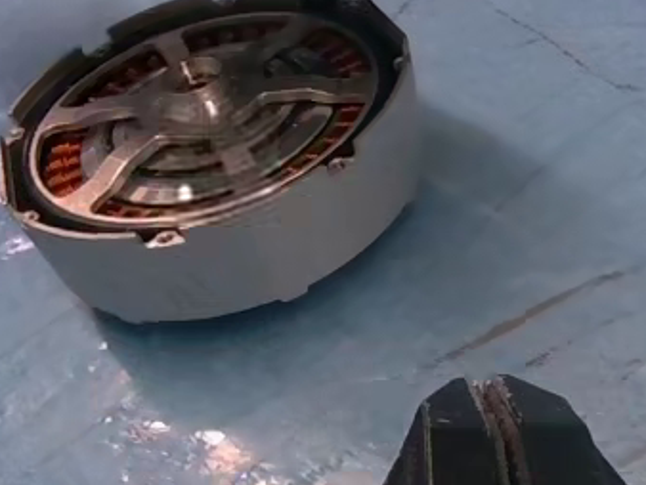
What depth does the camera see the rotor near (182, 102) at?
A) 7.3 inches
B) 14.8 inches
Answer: A
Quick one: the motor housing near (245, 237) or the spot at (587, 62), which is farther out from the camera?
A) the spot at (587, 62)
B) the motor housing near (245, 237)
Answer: A
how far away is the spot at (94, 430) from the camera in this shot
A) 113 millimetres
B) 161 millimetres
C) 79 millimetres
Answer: B
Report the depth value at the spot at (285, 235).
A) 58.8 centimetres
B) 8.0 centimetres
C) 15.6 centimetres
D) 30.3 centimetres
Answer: C
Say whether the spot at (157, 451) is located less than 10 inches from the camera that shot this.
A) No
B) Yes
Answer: B
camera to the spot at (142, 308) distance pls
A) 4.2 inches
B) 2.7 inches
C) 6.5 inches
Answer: C
